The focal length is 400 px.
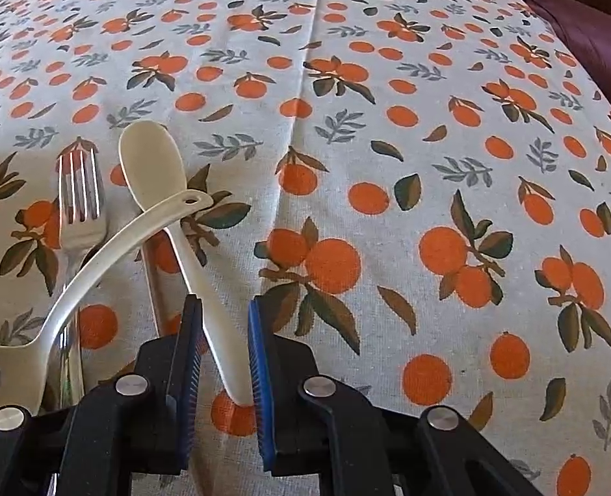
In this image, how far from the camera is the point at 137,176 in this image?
0.607 ft

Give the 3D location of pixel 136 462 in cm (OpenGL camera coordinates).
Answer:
(-2.9, -4.2, -6.3)

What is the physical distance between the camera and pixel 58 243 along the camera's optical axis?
0.174 metres

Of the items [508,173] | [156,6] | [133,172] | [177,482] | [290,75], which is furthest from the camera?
[156,6]

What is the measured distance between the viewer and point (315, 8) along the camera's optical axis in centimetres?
34.6

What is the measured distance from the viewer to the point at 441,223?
7.64 inches

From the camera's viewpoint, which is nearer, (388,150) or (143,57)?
(388,150)

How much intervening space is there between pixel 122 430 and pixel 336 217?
146 mm

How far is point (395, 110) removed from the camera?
0.246 metres

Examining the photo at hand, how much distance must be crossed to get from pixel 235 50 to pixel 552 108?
264 millimetres

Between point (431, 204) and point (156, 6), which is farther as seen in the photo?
point (156, 6)

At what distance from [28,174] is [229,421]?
0.191m

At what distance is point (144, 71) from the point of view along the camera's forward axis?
26.8 cm

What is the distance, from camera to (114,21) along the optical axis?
336 mm

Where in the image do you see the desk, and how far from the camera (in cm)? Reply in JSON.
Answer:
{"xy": [357, 111], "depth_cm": 24.4}

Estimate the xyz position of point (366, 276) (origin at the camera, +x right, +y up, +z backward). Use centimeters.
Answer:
(2.7, -1.3, -17.5)

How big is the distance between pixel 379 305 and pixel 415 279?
21 mm

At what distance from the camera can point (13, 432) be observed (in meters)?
0.055
